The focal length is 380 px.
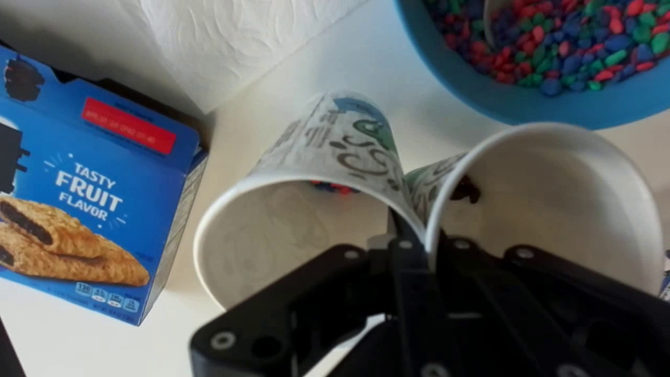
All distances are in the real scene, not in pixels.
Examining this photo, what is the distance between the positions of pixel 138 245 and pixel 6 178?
8.5 cm

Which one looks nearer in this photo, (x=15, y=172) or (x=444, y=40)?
(x=444, y=40)

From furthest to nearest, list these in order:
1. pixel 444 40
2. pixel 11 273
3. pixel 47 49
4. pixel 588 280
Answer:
pixel 11 273
pixel 47 49
pixel 444 40
pixel 588 280

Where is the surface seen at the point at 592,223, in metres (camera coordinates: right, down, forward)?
(0.103, 0.013, 0.156)

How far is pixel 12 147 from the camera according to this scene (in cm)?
22.5

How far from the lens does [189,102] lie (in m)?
0.250

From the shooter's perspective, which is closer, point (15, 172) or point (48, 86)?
point (48, 86)

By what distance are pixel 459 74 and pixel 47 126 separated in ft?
0.745

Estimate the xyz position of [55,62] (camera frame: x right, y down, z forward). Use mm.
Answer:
(-178, -81, 243)

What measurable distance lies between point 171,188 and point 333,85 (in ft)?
0.389

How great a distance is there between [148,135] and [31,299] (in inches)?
9.40

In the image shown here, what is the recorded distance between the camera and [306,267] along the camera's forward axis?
0.113 meters

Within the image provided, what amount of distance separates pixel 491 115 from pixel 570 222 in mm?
58

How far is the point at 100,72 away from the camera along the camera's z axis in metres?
0.244

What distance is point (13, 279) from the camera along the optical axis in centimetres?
27.4

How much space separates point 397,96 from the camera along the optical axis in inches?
9.51

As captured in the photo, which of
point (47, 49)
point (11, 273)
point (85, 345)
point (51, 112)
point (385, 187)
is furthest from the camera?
point (85, 345)

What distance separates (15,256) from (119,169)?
0.111 meters

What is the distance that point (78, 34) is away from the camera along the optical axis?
23.4 centimetres

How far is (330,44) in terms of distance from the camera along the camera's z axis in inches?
9.03

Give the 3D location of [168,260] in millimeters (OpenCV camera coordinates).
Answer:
(-127, 53, 288)

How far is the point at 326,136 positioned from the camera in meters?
0.158

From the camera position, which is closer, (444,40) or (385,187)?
(385,187)
